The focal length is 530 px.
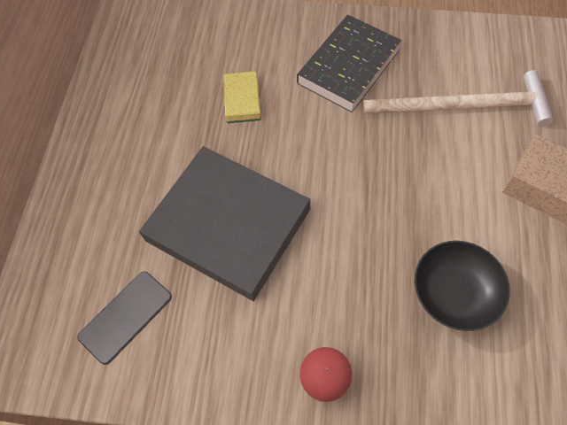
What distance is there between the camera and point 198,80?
3.434 ft

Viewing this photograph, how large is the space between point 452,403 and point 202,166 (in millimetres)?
543

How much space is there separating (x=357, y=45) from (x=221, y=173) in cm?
38.4

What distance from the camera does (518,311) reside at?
82.6 centimetres

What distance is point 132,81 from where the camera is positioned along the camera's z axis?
105.1 cm

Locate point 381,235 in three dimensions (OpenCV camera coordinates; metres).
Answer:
(0.165, 0.038, 0.891)

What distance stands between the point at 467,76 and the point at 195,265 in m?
0.634

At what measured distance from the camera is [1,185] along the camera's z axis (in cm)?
86.7

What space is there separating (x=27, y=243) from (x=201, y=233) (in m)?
0.306

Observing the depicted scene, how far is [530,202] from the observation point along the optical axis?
35.16 inches

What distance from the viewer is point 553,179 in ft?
2.817

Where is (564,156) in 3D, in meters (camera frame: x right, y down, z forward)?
(0.470, -0.094, 0.876)

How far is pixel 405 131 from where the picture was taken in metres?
0.978

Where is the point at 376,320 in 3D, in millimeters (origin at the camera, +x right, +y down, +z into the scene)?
(146, 170, 829)

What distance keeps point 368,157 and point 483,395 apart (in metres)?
0.435

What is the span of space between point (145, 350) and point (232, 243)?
21.0 centimetres

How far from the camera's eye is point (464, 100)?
0.974 metres

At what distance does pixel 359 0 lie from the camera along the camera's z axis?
235.0cm
